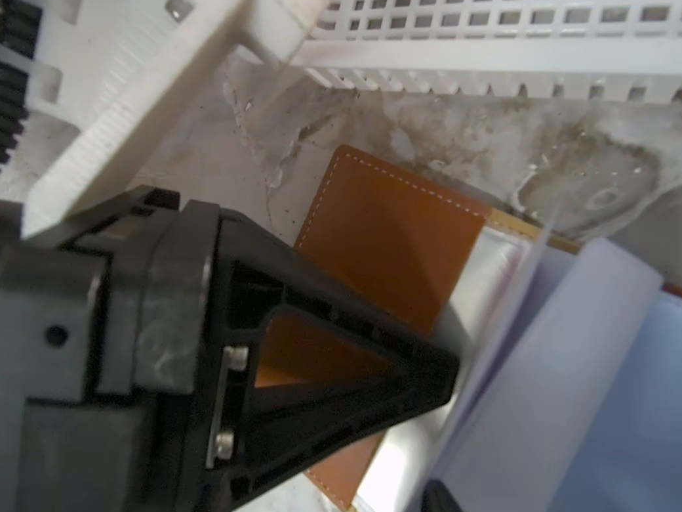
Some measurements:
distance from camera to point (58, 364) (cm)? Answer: About 6.0cm
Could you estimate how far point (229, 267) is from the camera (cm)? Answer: About 8.9cm
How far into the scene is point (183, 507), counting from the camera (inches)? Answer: About 3.8in
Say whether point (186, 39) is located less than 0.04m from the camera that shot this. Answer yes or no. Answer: No
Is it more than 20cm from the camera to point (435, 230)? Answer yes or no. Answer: No
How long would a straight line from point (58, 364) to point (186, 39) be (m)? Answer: About 0.057m
